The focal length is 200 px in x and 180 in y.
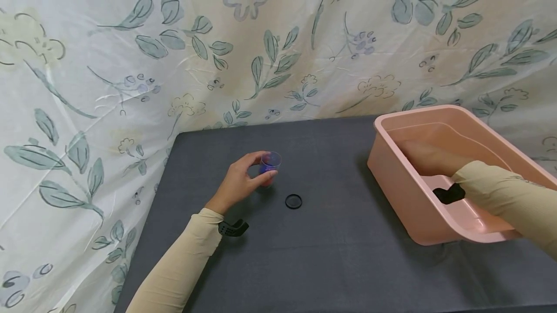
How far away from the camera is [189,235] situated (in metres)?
0.381

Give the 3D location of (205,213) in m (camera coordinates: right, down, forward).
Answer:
(-0.143, 0.125, 0.406)

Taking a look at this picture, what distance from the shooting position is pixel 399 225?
1.597ft

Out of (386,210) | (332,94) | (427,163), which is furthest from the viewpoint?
(332,94)

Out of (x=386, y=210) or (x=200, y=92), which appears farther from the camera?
(x=200, y=92)

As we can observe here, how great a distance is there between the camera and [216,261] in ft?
1.534

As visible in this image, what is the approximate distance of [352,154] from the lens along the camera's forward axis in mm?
636

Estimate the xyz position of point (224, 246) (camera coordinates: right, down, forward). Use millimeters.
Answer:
(-125, 238, 487)

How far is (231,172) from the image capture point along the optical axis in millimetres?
432

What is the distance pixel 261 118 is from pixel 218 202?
40.8cm

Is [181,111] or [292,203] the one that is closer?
[292,203]

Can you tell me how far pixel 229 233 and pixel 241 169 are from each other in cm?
14.6

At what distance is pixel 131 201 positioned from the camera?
505mm

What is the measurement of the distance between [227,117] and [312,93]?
1.000 feet

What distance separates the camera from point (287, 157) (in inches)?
25.27

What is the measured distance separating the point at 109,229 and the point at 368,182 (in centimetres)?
63.1

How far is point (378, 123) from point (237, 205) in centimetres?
41.9

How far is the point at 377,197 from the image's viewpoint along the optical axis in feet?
1.769

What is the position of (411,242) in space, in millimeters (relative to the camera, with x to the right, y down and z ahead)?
(303, 215, 461)

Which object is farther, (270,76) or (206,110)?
(206,110)

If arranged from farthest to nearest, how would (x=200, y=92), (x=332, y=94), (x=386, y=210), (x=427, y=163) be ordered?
1. (x=332, y=94)
2. (x=200, y=92)
3. (x=386, y=210)
4. (x=427, y=163)

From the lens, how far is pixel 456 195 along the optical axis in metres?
0.367

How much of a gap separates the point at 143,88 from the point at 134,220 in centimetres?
35.5
